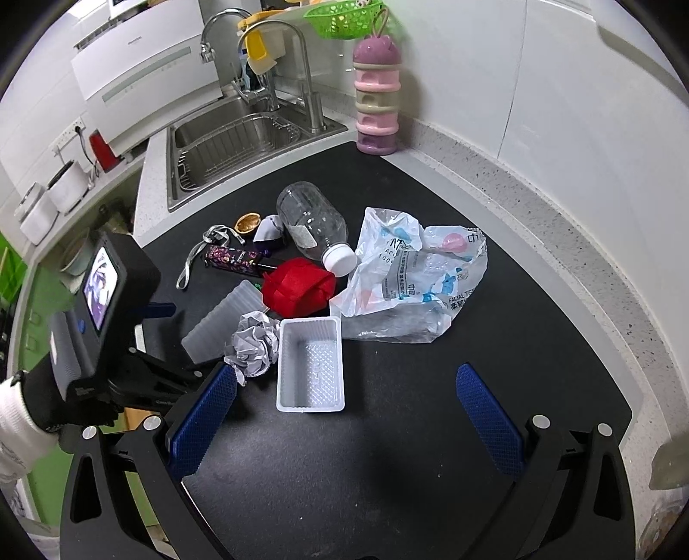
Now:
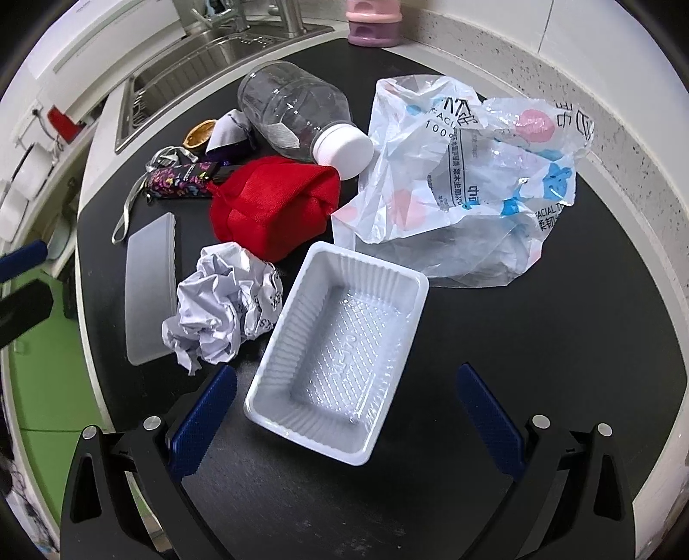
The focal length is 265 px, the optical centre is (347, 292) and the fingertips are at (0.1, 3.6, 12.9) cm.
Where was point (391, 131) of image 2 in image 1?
[370, 246]
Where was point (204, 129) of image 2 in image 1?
[249, 219]
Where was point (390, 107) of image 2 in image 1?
[371, 229]
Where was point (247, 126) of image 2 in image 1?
[282, 229]
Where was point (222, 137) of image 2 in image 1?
[265, 234]
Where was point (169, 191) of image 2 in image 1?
[225, 265]
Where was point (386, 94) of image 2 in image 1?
[370, 219]
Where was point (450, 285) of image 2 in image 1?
[393, 341]
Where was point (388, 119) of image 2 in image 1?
[370, 237]
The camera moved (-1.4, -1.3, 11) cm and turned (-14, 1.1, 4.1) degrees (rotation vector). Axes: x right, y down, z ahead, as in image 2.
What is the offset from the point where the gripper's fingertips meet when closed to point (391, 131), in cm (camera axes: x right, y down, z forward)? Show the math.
Same point in image 1: (370, 246)
Lens distortion: too large to triangulate
Estimated depth ~ 13.7 cm
Right of the camera ~ 2.7 cm
Down from the camera ~ -9.7 cm
From the fingertips = (right, down, depth) - fingertips = (2.7, -9.7, 13.7) - (0.1, 3.6, 12.9) = (2.6, -13.3, 0.8) cm
Between the fingers? no
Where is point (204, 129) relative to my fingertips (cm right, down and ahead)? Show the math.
Same point in image 1: (249, 219)
Lens distortion: too large to triangulate
Estimated depth ~ 18.7 cm
Right of the camera ~ -13.4 cm
Down from the camera ~ -15.3 cm
From the fingertips = (right, down, depth) - fingertips = (-13.4, -15.3, 18.7) - (0.1, 3.6, 12.9) = (-13.5, -18.9, 5.8) cm
Between the fingers? no
